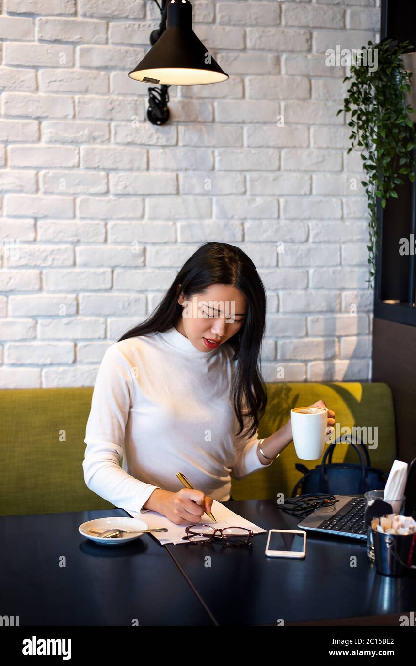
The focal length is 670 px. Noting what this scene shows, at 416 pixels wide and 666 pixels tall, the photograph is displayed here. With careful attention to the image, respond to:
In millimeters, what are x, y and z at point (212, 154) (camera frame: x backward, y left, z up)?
(-2246, -16, 602)

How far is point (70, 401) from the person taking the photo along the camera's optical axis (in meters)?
2.11

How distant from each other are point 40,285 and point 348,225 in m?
1.09

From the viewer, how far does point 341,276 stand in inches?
94.0

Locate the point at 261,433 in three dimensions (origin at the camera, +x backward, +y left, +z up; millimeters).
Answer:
(-2184, -174, -331)

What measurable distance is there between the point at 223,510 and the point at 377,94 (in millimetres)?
1427

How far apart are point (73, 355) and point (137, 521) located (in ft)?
3.17

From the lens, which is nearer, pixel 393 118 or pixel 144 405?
pixel 144 405

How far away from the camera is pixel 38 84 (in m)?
2.12

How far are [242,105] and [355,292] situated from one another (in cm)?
76

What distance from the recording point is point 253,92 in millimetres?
2258

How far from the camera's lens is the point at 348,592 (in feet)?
3.52

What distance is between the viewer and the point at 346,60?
2318 mm

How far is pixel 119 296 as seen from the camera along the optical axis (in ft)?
7.28

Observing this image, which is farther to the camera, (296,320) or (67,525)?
(296,320)

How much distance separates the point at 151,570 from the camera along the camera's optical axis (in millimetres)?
1151

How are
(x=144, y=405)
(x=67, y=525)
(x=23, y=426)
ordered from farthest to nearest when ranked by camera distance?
(x=23, y=426)
(x=144, y=405)
(x=67, y=525)

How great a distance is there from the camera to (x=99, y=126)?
85.1 inches

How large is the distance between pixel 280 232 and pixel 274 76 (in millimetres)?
526

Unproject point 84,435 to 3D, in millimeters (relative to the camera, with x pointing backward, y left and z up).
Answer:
(-2090, 387, -322)

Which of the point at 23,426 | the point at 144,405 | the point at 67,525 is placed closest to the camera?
the point at 67,525

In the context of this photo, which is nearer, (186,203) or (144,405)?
(144,405)

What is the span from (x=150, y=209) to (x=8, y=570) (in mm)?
1349
